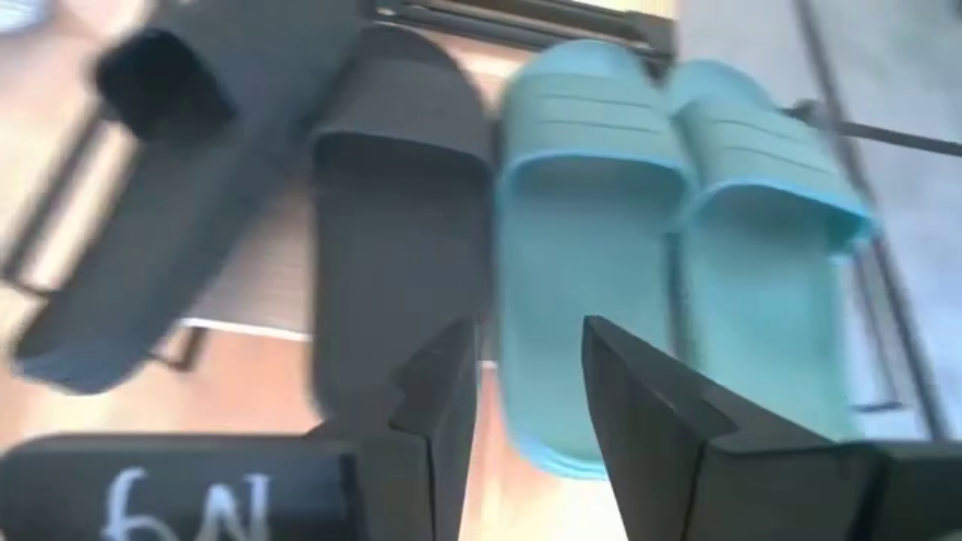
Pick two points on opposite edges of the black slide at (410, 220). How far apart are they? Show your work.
Real size ≈ 8.5 cm
Edge pixels: (317, 220), (488, 221)
Apparent size = √((488 - 317)² + (221 - 220)²) = 171 px
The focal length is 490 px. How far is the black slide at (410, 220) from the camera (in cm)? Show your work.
Distance from the camera = focal length · real size / apparent size = 490 · 8.5 / 171 = 24.4 cm
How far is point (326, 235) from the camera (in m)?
0.23
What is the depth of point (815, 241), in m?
0.26
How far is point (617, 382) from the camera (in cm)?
8.7
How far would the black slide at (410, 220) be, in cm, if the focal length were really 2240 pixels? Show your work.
Distance from the camera = focal length · real size / apparent size = 2240 · 8.5 / 171 = 111.3 cm
